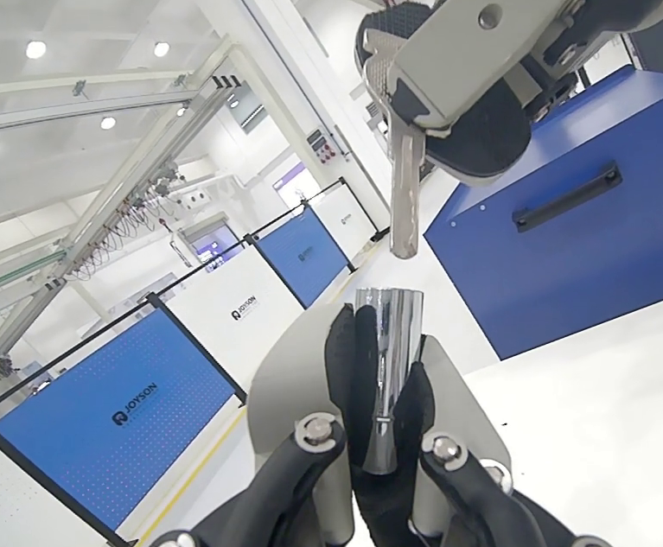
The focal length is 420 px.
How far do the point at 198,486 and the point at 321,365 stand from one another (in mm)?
3032

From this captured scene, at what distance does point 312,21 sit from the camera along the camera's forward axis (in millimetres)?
7210

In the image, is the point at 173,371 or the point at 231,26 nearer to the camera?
the point at 173,371

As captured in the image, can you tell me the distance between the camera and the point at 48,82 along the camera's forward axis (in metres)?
4.803

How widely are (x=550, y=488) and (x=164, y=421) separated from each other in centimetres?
323.4

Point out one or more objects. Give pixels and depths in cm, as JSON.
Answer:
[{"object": "lock", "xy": [389, 373], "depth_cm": 11.2}, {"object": "key", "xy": [404, 200], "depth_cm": 11.4}]

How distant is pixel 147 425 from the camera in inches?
117.63

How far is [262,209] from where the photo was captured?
762.8 cm

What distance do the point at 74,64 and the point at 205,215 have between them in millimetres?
2777

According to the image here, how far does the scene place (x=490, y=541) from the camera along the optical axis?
6.1 cm

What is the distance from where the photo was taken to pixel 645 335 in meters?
0.438

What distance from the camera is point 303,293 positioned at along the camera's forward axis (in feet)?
16.128

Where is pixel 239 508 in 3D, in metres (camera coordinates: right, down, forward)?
(-0.018, 0.044, 0.074)

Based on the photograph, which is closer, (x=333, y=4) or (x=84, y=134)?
(x=84, y=134)

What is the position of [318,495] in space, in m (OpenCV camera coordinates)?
(-0.003, 0.046, 0.081)

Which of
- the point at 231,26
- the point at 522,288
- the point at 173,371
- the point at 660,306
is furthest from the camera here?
the point at 231,26

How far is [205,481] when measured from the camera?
8.714 feet

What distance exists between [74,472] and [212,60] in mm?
5334
